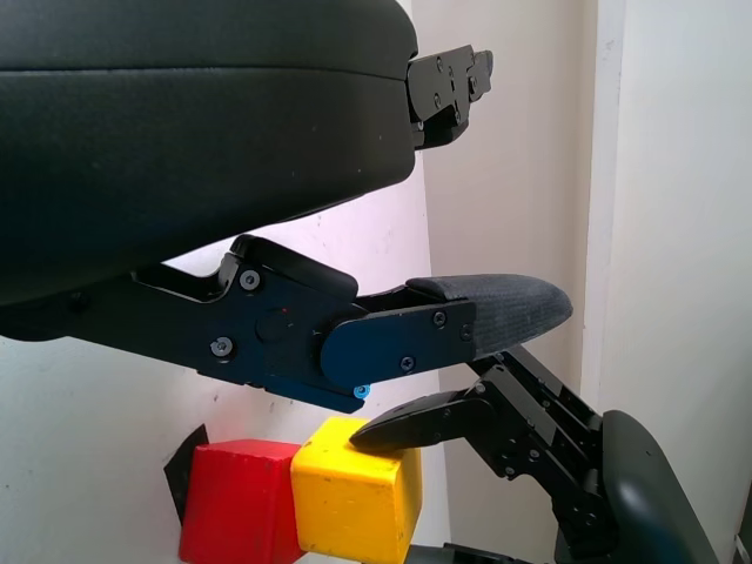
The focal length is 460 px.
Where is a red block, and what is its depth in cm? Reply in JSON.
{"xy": [239, 522], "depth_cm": 18.8}
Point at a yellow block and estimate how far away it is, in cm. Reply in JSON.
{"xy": [358, 499], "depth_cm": 18.1}
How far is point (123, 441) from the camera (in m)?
0.17
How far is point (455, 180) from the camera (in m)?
0.55
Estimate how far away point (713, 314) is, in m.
0.68
